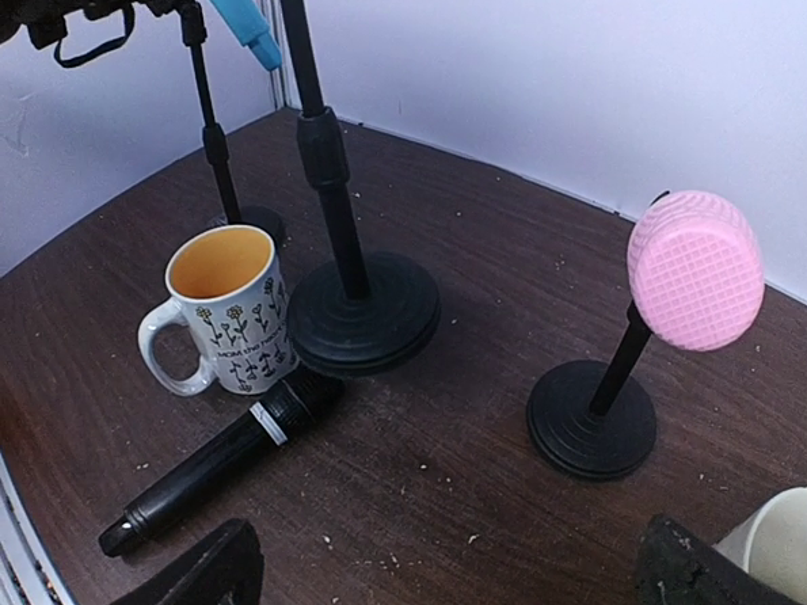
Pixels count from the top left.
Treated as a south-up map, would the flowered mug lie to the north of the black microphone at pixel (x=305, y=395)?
No.
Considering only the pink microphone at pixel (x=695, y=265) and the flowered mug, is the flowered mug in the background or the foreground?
The background.
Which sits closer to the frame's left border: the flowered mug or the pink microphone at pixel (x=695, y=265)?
The flowered mug.
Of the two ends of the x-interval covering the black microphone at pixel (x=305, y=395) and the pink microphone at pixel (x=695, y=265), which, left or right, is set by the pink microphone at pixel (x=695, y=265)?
Right.
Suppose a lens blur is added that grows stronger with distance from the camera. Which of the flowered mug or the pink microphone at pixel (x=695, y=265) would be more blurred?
The flowered mug.
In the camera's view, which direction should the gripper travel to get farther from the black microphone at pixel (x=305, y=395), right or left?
Right.
